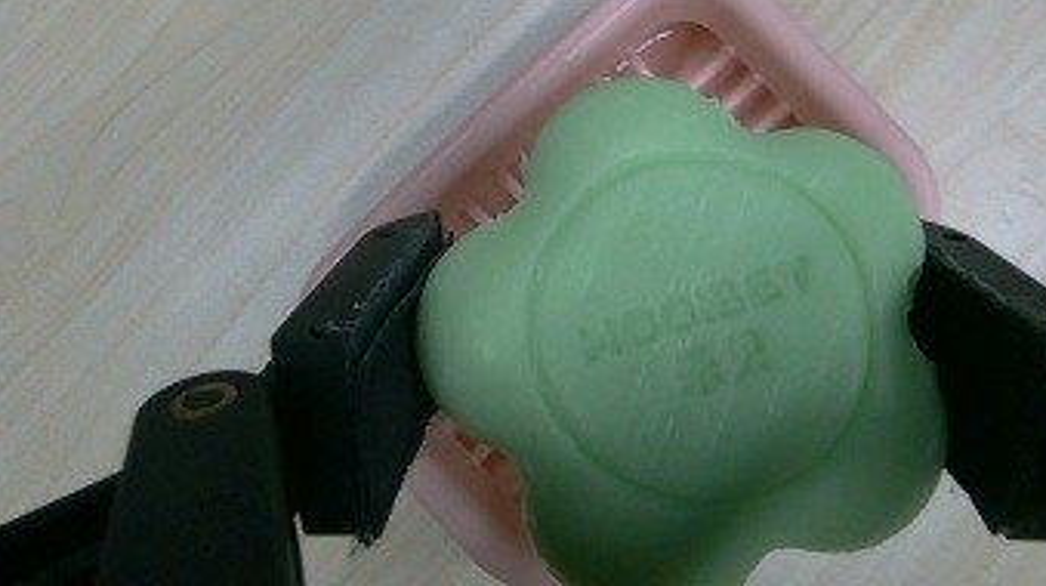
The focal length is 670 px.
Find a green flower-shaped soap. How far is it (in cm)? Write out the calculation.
Position in the image: (668, 346)
Edge pixels: (424, 360), (908, 305)
Span in pixels = sqrt((908 - 424)**2 + (360 - 305)**2) = 487 px
Physical span ~ 5.7 cm
Distance from the camera = focal length * physical span / span in pixels = 670 * 5.7 / 487 = 7.8 cm
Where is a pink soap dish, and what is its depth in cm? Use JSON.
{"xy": [689, 23], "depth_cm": 15.2}
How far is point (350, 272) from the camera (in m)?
0.079
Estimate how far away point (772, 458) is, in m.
0.075
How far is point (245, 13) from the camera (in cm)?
16.7
